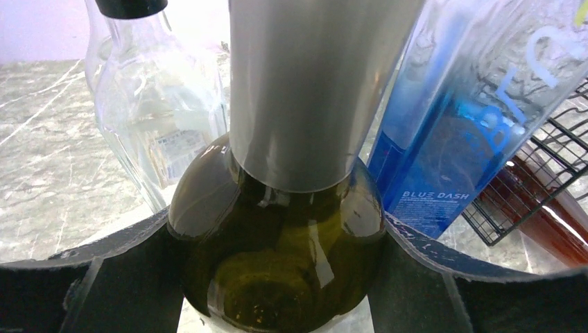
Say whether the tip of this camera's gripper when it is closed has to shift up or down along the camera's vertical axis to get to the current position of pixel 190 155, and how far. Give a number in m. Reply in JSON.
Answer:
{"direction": "up", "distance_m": 0.025}

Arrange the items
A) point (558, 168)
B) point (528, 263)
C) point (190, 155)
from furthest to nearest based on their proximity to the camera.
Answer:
point (558, 168) > point (528, 263) > point (190, 155)

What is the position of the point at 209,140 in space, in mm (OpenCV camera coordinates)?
(-49, -16, 174)

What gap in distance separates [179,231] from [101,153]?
0.355 m

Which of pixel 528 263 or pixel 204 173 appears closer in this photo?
pixel 204 173

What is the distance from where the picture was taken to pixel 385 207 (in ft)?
0.683

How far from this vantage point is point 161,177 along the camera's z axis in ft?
0.597

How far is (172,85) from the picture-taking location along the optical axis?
0.150 metres

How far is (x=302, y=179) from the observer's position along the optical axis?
0.252 feet

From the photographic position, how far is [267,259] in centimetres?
8.5

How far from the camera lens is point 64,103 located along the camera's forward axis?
0.436 m

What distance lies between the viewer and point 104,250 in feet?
0.256

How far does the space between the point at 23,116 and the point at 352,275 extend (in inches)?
20.54

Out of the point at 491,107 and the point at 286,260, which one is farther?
the point at 491,107

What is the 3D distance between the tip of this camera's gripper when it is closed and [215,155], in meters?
0.061

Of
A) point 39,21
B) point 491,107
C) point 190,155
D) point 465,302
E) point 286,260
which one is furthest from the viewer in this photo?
point 39,21

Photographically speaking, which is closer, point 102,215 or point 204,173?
point 204,173

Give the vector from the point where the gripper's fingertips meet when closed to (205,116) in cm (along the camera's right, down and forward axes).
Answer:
(-4.2, -4.6, 1.6)

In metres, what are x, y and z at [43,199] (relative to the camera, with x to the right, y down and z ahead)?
(-0.282, 0.035, 0.333)

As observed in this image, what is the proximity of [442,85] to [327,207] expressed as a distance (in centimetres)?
10.0

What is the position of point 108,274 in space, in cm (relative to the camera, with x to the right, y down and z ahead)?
(-4.3, 2.5, 6.9)

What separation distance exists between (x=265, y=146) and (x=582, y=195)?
0.475 metres

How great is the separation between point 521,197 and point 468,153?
19.4cm

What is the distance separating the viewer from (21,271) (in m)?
0.047

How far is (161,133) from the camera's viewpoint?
0.529 feet

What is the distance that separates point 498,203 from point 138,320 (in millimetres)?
347

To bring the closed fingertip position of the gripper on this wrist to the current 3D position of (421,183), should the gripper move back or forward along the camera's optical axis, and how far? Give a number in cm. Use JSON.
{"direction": "forward", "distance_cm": 3.4}
